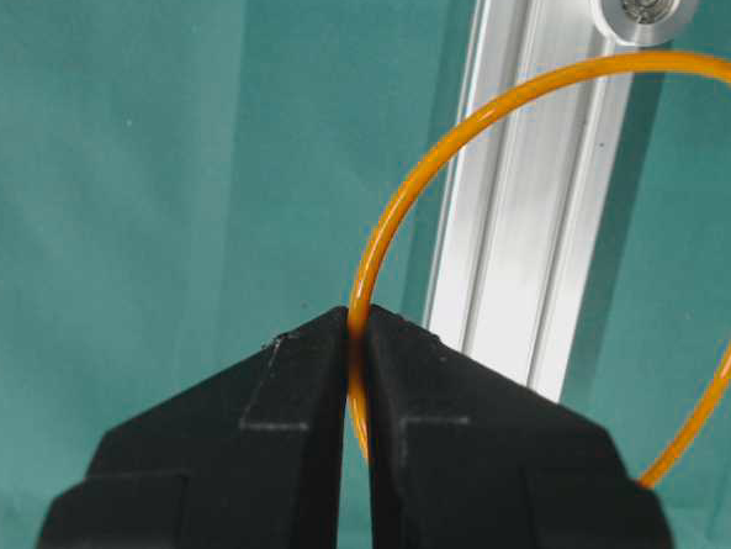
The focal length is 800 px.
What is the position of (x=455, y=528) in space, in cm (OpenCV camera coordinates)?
(0.8, 2.2, 6.9)

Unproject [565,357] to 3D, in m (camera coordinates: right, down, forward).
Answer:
(0.086, 0.036, 0.346)

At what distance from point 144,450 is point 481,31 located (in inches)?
9.94

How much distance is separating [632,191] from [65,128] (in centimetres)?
24.4

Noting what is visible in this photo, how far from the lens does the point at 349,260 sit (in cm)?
35.8

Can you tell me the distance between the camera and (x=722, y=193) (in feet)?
1.150

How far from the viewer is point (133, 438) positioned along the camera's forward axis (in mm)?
82

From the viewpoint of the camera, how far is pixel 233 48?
32.6 cm

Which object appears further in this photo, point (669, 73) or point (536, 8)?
point (669, 73)

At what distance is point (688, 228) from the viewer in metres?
0.356

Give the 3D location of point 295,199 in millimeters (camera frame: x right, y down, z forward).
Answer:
(-31, -33, 348)

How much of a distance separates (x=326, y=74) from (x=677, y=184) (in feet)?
0.519

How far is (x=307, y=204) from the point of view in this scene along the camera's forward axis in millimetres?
349

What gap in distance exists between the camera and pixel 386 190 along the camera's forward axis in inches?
13.66

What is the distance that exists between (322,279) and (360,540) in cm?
14.7

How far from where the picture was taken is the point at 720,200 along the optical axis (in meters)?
0.352

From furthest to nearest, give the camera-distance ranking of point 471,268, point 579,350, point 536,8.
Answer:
point 579,350 > point 471,268 > point 536,8

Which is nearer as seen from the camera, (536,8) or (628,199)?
(536,8)

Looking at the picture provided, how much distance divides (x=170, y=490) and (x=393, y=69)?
0.281 metres

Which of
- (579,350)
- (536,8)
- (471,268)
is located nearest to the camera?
(536,8)

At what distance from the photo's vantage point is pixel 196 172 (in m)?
0.343

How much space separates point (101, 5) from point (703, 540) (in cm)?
38.1

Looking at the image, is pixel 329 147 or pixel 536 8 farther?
pixel 329 147
